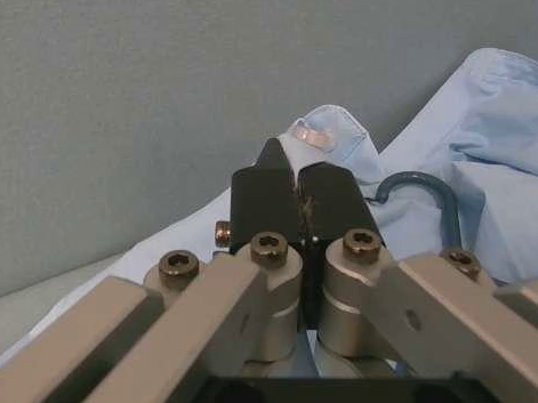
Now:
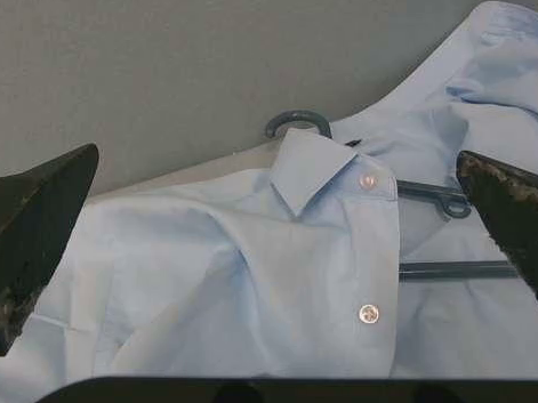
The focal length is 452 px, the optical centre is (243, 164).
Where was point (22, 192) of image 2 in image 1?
on the gripper
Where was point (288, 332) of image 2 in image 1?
out of view
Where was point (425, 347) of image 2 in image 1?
out of view
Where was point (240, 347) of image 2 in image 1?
out of view
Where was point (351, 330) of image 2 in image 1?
out of view
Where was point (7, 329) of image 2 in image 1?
on the gripper
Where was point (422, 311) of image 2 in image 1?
out of view
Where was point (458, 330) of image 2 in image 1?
out of view
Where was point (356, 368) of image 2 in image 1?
out of view
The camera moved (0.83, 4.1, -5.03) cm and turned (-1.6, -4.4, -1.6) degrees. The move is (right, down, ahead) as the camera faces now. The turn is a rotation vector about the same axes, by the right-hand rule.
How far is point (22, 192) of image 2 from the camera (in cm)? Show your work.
Match in image 1: it moves with the camera, so can't triangulate
Depth: about 9.0 cm
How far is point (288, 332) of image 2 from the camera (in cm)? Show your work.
Match in image 1: out of view, so can't triangulate
Depth: about 20.7 cm
